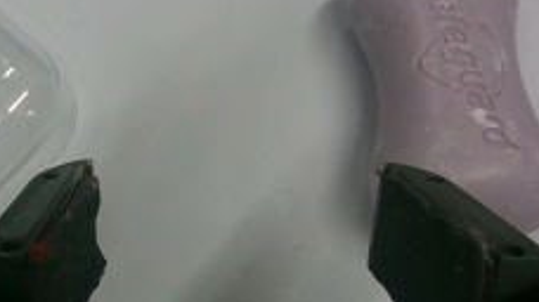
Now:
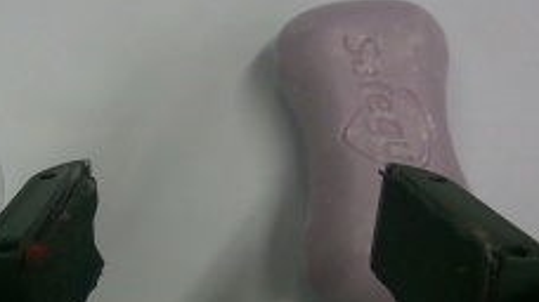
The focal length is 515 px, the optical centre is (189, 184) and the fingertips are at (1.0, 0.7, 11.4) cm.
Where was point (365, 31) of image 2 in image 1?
out of view
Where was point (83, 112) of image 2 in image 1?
[155, 49]
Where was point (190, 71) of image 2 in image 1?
[261, 13]
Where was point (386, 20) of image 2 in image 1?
out of view
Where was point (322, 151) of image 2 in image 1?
[395, 79]
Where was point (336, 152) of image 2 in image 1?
[412, 78]
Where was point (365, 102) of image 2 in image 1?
[441, 34]
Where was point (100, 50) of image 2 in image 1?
out of view
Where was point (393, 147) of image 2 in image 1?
[467, 75]
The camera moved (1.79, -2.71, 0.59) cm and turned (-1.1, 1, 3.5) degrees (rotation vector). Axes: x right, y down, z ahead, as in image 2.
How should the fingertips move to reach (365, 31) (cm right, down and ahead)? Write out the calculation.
Match in image 1: out of view, so can't triangulate
Depth ≈ 14.3 cm
Right of the camera = (x - centre x) × depth / focal length = (365 - 189) × 14.3 / 515 = 4.9 cm
Down from the camera = (y - centre y) × depth / focal length = (31 - 184) × 14.3 / 515 = -4.2 cm
Offset = (right, down, depth) - fingertips = (4.9, -4.2, 14.3) - (1.0, 0.7, 11.4) = (3.9, -4.9, 2.9) cm
Between the fingers? no
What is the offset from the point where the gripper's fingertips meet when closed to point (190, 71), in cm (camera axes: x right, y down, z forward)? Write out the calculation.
Match in image 1: (261, 13)
Lens distortion: small
Corrected for the turn = (261, 13) rotated by (1.1, -1, -3.5) degrees = (241, -2)
Disparity in y = -2 - 71 = -73 px
Pixels from centre = -2 - 184 = -186 px
Depth = (focal length × move down - pixels from centre × move ahead) / disparity = (515 × (-2.71) - (-186) × 0.59) / (-73) = (-1395.65 - (-109.74)) / (-73) = -1285.91 / (-73) = 17.6 cm
Right of the camera = (x - centre x) × depth / focal length = (190 - 189) × 17.6 / 515 = 0.0 cm
Down from the camera = (y - centre y) × depth / focal length = (71 - 184) × 17.6 / 515 = -3.9 cm
Offset = (right, down, depth) - fingertips = (0.0, -3.9, 17.6) - (1.0, 0.7, 11.4) = (-1.0, -4.6, 6.2) cm
Between the fingers? no
